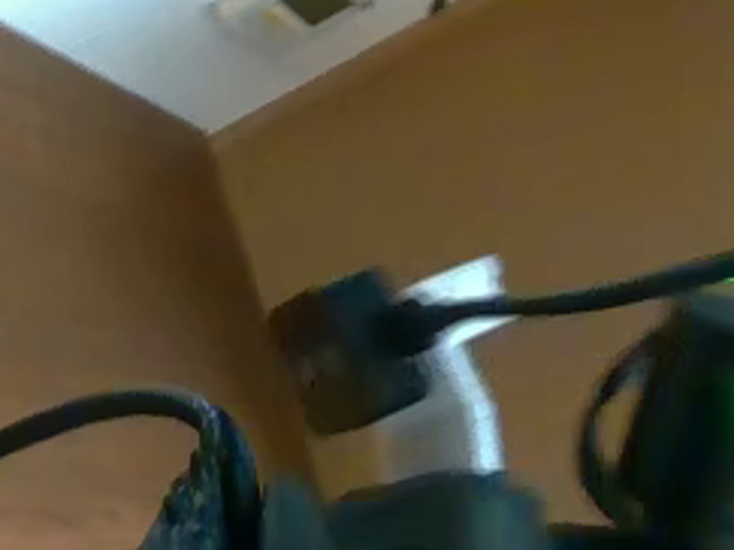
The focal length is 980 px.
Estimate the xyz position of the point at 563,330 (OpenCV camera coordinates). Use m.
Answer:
(0.180, 0.049, 0.949)

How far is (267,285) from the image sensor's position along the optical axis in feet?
3.54

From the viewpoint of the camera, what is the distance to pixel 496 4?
1.02 m

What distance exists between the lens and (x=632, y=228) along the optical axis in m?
0.94

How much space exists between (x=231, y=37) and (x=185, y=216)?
0.19 m

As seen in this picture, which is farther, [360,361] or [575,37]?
[575,37]

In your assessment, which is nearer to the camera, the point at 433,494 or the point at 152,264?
the point at 433,494

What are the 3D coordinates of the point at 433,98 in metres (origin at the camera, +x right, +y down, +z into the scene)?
(0.068, -0.188, 1.037)

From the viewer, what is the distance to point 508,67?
39.69 inches

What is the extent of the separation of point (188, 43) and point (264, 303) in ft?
0.99

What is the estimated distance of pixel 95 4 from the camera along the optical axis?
814mm

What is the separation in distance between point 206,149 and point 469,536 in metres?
0.93

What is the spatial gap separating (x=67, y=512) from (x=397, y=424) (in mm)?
424

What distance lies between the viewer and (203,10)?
0.88 metres

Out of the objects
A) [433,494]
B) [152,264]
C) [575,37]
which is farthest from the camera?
[575,37]

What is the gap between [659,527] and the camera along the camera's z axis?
0.952 feet

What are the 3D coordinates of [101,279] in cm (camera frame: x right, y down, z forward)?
(-21.7, 0.3, 78.7)

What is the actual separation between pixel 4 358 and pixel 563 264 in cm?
53.7

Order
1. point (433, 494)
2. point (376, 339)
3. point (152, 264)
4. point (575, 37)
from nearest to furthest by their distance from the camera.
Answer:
point (433, 494) < point (376, 339) < point (152, 264) < point (575, 37)

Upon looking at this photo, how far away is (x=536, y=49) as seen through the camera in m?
1.00

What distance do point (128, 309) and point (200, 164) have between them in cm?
30.8

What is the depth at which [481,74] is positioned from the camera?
1.02 m

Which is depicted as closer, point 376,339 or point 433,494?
point 433,494
